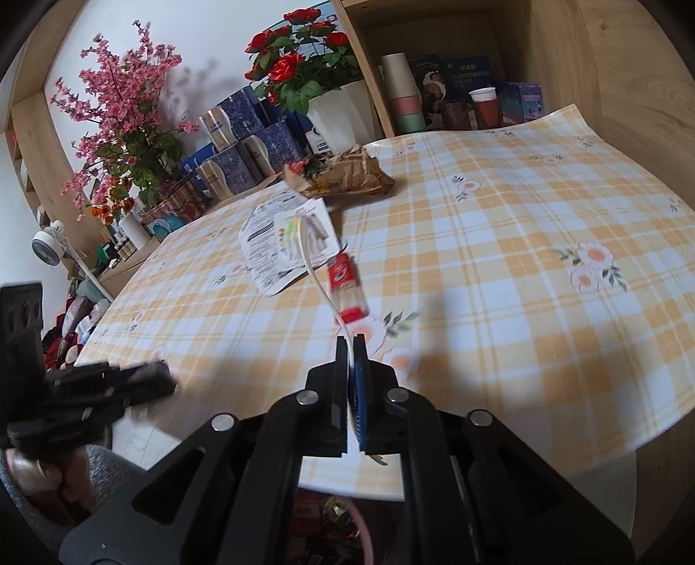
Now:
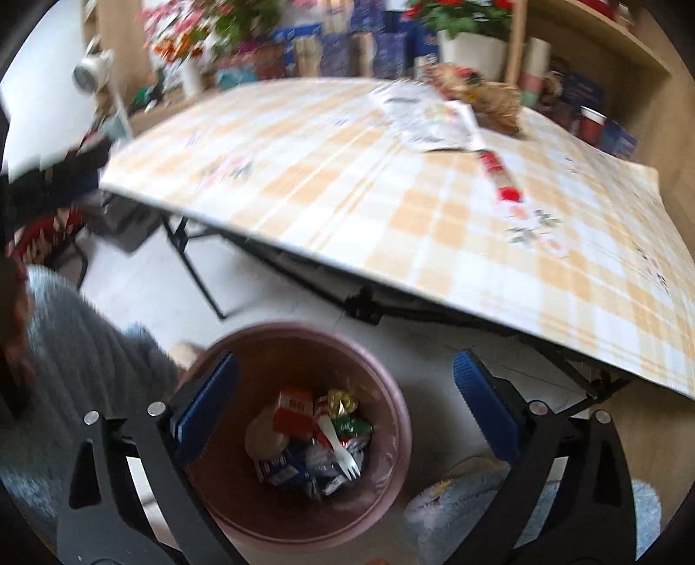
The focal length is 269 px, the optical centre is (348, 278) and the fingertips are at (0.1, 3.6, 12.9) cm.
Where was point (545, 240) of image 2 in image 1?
[390, 360]
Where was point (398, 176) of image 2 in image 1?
[250, 343]
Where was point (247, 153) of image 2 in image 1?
[162, 343]
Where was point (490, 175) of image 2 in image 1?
[335, 295]
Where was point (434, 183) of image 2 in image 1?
[277, 338]
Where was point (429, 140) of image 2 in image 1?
[280, 276]
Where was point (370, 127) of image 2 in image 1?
[241, 277]
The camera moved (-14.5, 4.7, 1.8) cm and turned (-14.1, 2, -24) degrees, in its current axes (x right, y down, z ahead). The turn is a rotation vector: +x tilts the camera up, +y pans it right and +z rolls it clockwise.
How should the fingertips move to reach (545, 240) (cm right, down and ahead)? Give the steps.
Match in image 1: (390, 360)
Lens distortion: too large to triangulate
Depth by eye ~ 16.0 cm
Right of the camera ~ 14.9 cm
Down from the camera ~ -2.9 cm
From the fingertips = (right, down, depth) - fingertips = (14.9, -2.9, 16.0) - (0.1, 3.6, 12.9) = (14.8, -6.5, 3.1) cm
Between the fingers? no
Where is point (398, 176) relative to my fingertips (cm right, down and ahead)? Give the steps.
Match in image 1: (250, 343)
Lens distortion: too large to triangulate
Depth by eye ~ 20.8 cm
Right of the camera ~ 4.2 cm
Down from the camera ~ -8.5 cm
From the fingertips = (right, down, depth) - fingertips = (4.2, -8.5, 20.8) - (0.1, 3.6, 12.9) = (4.1, -12.1, 7.9) cm
Between the fingers? no
